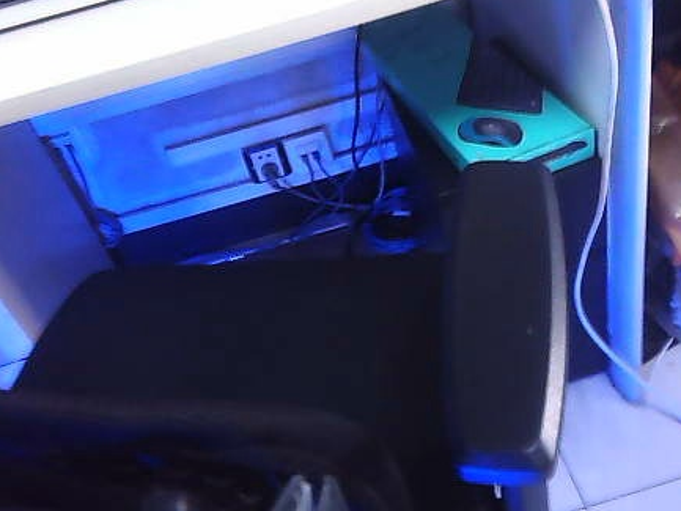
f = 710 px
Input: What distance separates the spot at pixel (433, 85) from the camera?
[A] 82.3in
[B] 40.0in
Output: B
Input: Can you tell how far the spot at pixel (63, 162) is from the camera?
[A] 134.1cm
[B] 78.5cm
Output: A
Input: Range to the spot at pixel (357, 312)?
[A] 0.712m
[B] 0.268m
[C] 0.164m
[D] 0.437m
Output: A
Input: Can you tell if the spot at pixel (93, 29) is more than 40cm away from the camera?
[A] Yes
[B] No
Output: A
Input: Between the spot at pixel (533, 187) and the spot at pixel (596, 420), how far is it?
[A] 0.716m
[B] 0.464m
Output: A
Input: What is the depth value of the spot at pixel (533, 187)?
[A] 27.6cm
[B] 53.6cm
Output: B
